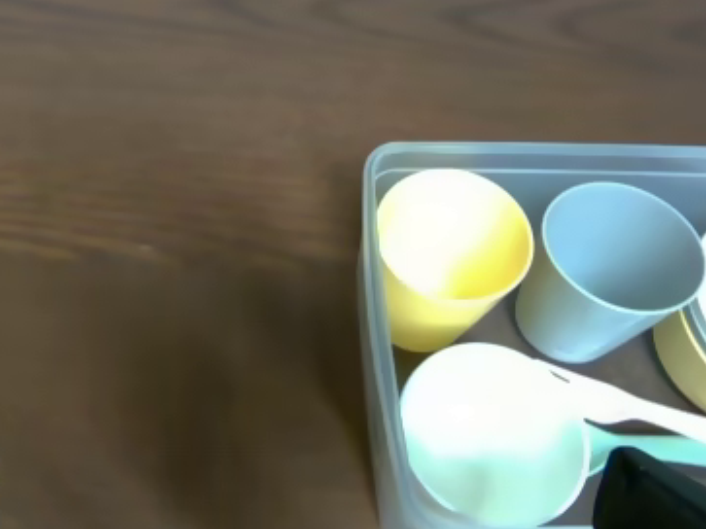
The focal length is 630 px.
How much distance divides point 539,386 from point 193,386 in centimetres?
17.8

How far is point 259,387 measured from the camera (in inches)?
13.51

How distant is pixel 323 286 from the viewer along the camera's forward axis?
382mm

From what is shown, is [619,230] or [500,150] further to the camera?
[619,230]

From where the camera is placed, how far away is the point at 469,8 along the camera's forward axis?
540 millimetres

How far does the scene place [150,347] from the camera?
34.5cm

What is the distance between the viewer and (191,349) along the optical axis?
1.142 feet

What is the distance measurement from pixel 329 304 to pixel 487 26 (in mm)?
296

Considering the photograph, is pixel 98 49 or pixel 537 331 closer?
pixel 537 331

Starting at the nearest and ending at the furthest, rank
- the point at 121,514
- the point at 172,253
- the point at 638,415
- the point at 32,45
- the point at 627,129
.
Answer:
the point at 121,514 < the point at 638,415 < the point at 172,253 < the point at 32,45 < the point at 627,129

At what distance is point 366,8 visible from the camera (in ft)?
1.710

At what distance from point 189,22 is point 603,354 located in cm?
38.1

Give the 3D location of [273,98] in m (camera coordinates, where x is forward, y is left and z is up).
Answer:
(0.456, 0.059, 0.121)

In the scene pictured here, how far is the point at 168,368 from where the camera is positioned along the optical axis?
0.341 metres

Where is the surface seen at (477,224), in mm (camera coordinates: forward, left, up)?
(339, -64, 21)

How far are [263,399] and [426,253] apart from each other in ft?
0.412

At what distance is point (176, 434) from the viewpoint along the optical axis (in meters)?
0.323

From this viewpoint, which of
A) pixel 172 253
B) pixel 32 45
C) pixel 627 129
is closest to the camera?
pixel 172 253

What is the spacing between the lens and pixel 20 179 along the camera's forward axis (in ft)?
1.273

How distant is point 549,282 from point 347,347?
0.379 feet

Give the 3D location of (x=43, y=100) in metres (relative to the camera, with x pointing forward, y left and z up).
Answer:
(0.425, 0.219, 0.117)

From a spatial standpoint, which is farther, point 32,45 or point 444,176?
point 32,45

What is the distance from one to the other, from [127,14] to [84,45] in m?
0.047
